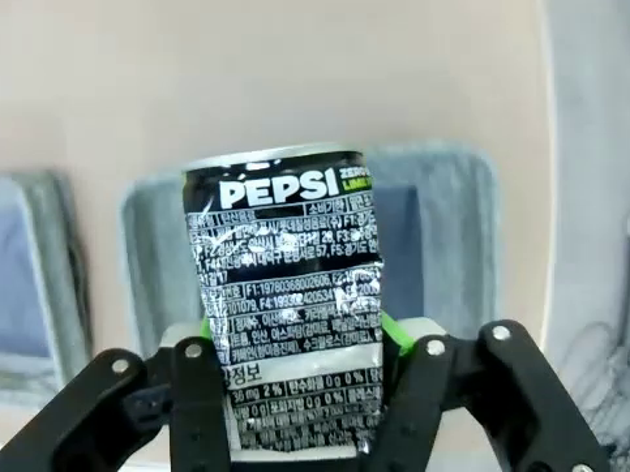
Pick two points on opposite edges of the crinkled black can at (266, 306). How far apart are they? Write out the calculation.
True span: about 4.1 cm
Edge pixels: (205, 315), (380, 292)
Span in the image = sqrt((380 - 205)^2 + (315 - 292)^2) = 177 px
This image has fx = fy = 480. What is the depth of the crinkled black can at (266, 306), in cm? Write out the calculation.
Depth = focal length * true span / span in the image = 480 * 4.1 / 177 = 11.1 cm
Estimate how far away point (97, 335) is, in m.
0.43
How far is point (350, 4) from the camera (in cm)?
40.8
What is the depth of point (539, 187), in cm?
40.4
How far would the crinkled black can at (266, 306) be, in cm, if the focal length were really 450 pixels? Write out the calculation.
Depth = focal length * true span / span in the image = 450 * 4.1 / 177 = 10.4 cm
